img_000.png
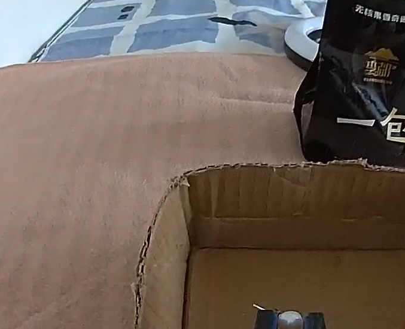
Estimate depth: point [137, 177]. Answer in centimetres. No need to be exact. around 28 centimetres
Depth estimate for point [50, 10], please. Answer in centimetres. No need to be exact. around 60 centimetres
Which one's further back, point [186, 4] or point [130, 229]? point [186, 4]
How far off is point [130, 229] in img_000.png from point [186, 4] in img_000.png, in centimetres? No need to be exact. around 53 centimetres
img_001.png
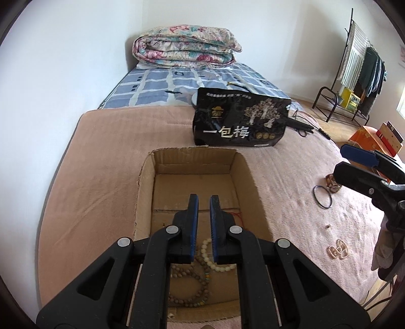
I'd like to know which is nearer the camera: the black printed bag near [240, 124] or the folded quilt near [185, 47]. the black printed bag
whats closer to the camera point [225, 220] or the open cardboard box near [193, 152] point [225, 220]
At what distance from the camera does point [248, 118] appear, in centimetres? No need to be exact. around 34 centimetres
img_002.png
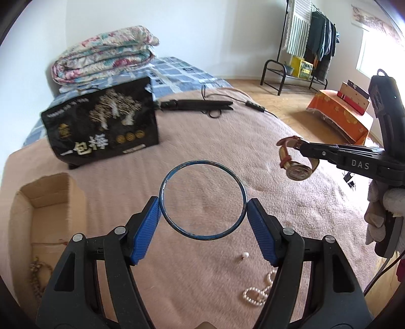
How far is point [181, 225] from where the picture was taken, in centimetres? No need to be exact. around 21 centimetres
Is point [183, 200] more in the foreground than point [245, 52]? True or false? true
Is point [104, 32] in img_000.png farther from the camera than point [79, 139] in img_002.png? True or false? true
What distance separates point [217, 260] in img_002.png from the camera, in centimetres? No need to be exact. around 17 centimetres
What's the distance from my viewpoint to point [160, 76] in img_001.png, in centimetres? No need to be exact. around 76 centimetres
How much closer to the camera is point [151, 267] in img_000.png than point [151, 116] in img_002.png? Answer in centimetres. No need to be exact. 12 centimetres
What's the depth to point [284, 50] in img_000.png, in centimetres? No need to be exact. around 46 centimetres
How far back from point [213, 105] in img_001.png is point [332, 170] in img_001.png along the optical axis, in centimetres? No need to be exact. around 6 centimetres
